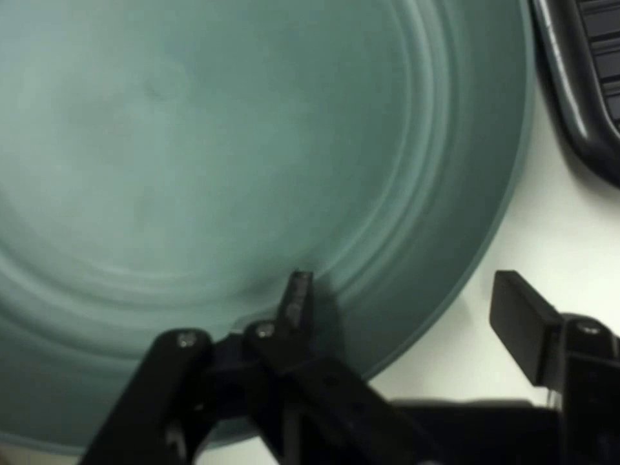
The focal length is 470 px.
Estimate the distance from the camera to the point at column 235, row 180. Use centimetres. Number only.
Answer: 17.4
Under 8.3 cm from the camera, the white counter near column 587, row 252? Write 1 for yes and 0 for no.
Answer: 0
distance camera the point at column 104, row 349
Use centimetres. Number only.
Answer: 16.9
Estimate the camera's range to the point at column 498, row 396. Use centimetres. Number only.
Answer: 16.6
